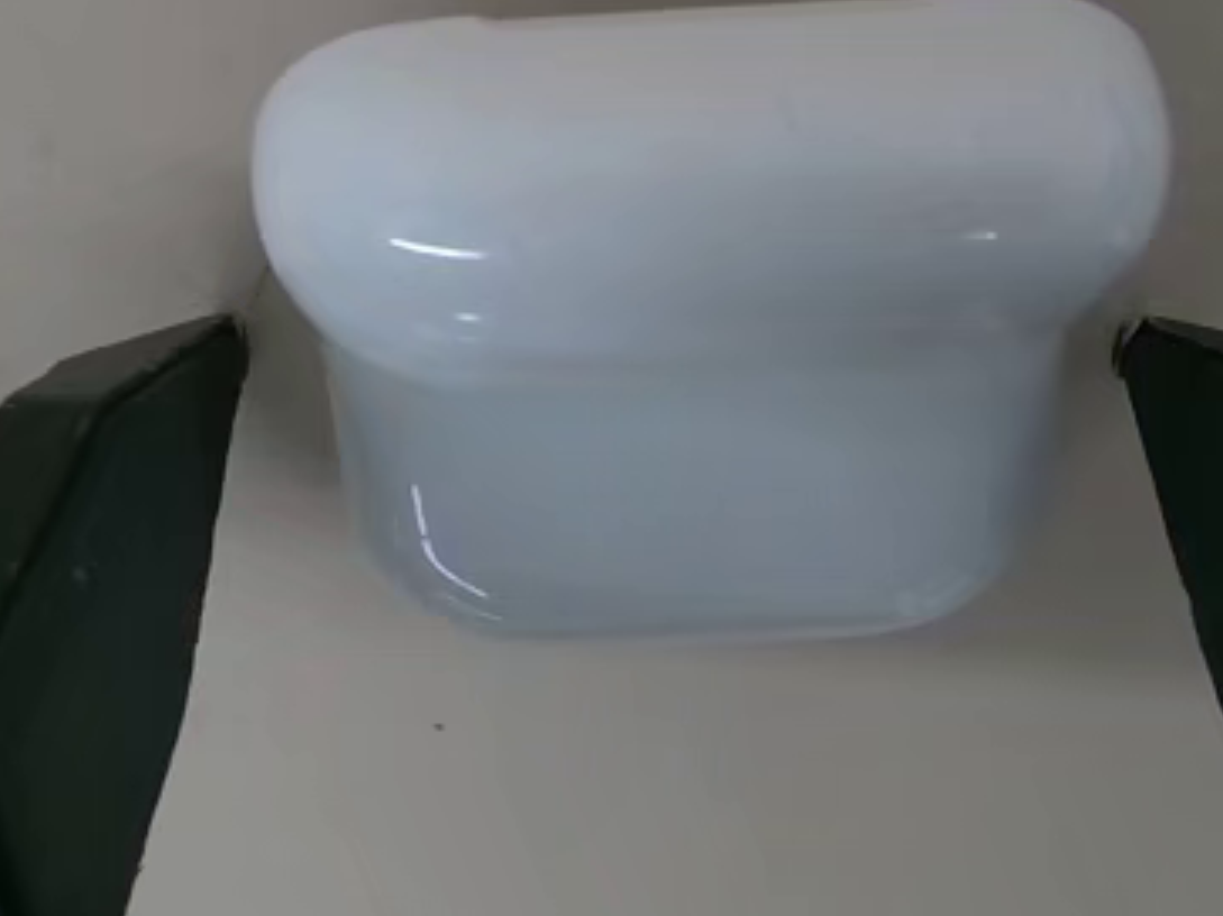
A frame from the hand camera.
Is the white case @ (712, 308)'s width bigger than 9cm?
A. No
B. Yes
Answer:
A
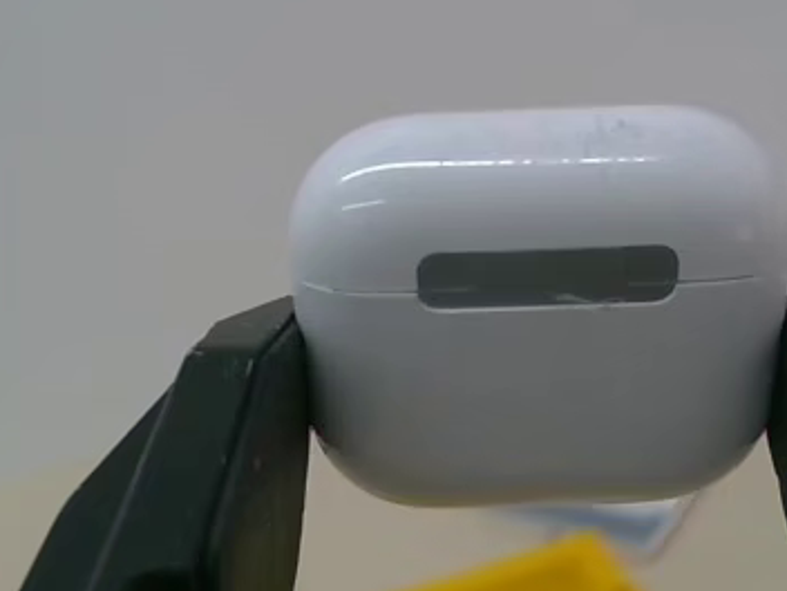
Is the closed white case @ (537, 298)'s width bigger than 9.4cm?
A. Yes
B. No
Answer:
B
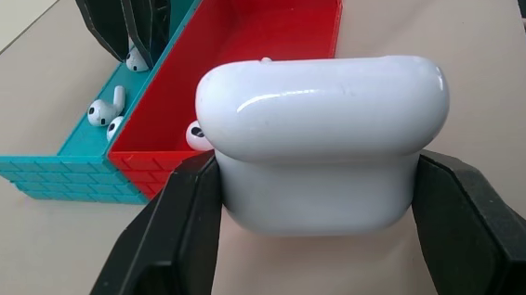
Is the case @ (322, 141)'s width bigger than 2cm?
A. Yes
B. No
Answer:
A
